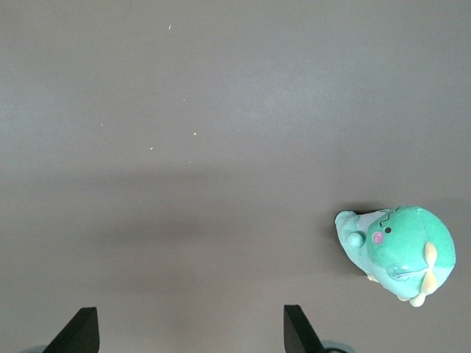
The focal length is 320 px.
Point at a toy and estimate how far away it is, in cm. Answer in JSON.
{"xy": [402, 246], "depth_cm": 39.8}
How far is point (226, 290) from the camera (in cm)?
61.2
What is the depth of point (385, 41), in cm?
49.8
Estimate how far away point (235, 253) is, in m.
0.594
